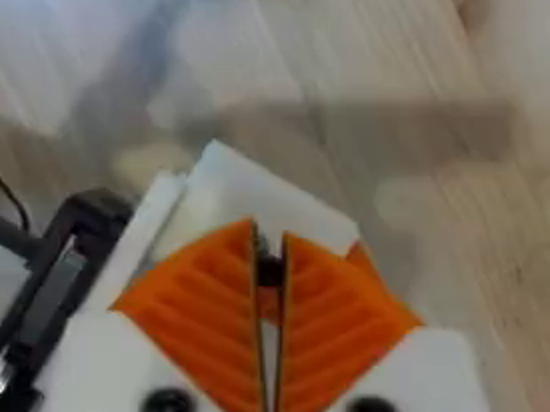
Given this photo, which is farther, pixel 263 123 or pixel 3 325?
pixel 263 123

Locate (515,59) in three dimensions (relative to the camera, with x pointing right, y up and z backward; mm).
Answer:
(125, 77, -385)

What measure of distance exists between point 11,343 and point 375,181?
23.7cm

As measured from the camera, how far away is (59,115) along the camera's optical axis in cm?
39.1

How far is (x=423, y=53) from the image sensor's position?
0.39m

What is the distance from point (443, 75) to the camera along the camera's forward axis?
38.6 cm

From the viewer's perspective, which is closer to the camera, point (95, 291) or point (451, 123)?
point (95, 291)

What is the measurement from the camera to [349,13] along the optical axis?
0.38 metres

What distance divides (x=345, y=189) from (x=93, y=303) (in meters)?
0.21

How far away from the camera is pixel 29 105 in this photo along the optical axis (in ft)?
1.28

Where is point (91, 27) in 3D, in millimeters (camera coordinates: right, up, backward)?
(-97, 94, -385)

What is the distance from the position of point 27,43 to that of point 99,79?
4.2 centimetres

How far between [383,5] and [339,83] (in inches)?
1.80

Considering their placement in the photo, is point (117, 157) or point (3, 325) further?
point (117, 157)

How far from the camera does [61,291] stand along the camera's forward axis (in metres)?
0.20

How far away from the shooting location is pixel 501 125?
1.277ft

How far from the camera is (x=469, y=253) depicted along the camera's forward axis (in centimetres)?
39.7
